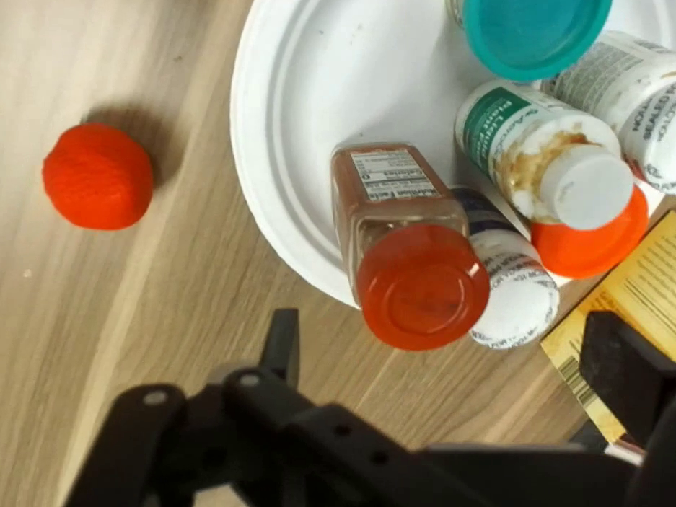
Give me the range from the camera to the spot at (156, 174). I need it in cm.

25.4

Range to the spot at (244, 287) (cm)?

29.3

How far from the camera would you say the spot at (581, 258) is (cm)?

23.0

Looking at this photo, is the spot at (477, 245) or the spot at (180, 236) farther from where the picture was taken?

spot at (180, 236)

Work out how far the spot at (456, 325) is from the camera's viewpoint. I need it in cm.

17.9

From where this photo was taken, how far away is the spot at (198, 239) (cm)?

27.5

